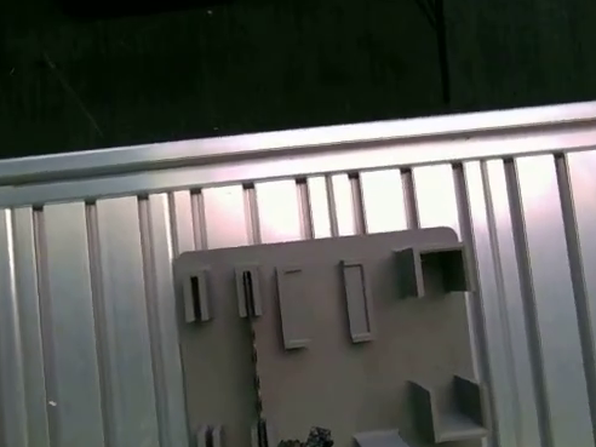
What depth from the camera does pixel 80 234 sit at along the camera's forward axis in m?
0.345

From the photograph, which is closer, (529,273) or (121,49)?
(529,273)

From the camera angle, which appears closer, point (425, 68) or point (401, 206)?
point (401, 206)

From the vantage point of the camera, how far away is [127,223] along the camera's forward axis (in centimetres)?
34.9

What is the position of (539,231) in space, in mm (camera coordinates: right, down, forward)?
(182, 7, 374)

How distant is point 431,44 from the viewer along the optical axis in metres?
1.248

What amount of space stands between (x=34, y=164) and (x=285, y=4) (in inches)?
40.61

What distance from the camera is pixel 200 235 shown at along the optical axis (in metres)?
0.356

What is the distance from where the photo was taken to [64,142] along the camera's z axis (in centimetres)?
113.1

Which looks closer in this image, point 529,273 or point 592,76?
point 529,273

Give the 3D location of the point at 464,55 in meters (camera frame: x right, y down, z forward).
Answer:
(0.415, -0.420, 1.255)

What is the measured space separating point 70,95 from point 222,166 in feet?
3.177

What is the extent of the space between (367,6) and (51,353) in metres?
1.170

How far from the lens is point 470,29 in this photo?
4.161 feet

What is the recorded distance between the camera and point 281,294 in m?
0.335

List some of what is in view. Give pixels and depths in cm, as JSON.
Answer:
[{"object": "grey fixture plate", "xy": [376, 367], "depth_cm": 34.5}]

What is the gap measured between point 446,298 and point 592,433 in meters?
0.150

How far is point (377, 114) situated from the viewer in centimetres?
120.7
